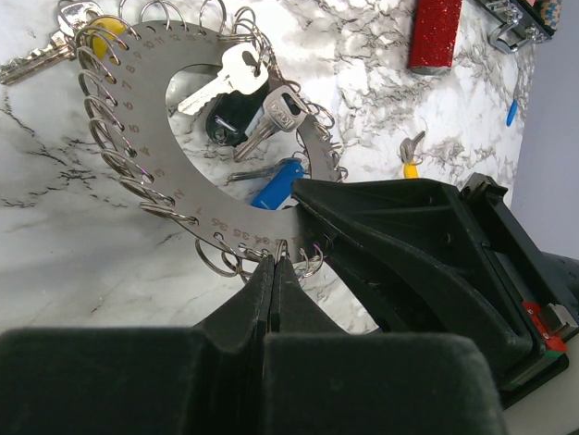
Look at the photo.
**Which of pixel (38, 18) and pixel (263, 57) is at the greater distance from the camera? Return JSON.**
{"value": "pixel (263, 57)"}

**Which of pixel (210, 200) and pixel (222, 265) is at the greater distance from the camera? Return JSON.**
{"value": "pixel (222, 265)"}

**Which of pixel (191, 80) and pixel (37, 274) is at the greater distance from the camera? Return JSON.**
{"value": "pixel (191, 80)"}

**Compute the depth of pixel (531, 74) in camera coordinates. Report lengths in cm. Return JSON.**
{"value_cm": 66.7}

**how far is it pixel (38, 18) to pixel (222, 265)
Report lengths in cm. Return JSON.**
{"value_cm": 15.9}

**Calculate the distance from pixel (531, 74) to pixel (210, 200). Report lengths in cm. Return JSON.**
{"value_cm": 74.9}

